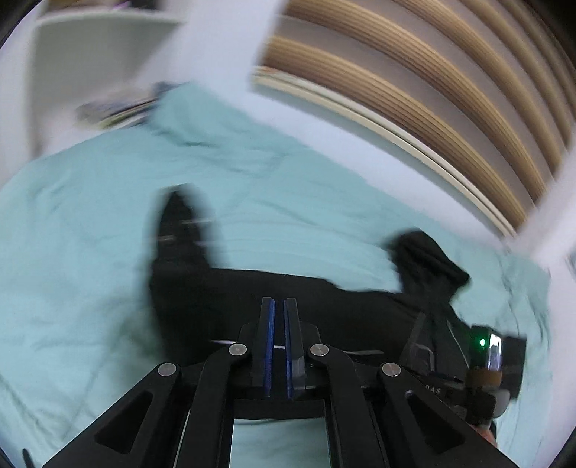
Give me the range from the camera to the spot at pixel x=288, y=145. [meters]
approx. 0.665 m
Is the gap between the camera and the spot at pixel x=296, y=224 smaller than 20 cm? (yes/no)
no
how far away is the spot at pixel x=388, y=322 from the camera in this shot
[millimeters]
approx. 373 mm
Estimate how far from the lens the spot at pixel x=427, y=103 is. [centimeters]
approx. 54.0 cm
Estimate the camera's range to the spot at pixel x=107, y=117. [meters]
approx. 0.423 m
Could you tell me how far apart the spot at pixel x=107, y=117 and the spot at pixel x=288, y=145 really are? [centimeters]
approx. 55.5 cm
